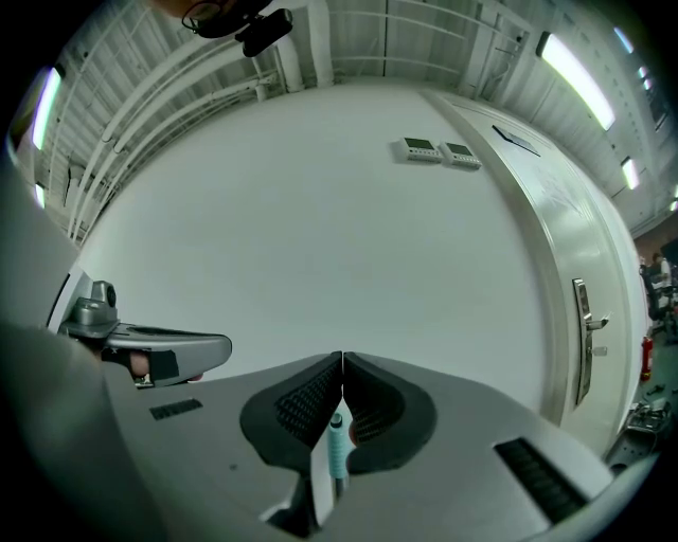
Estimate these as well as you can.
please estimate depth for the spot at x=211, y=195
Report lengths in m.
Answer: 0.323 metres
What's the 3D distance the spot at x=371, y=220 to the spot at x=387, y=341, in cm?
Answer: 18.4 centimetres
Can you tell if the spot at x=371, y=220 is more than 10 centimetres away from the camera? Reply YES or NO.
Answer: YES
